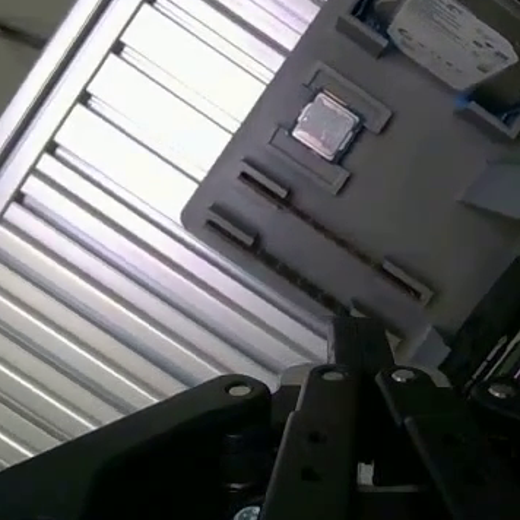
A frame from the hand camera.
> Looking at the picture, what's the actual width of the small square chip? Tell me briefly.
The small square chip: about 1.4 inches.
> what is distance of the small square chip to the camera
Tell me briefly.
The depth is 14.0 inches.
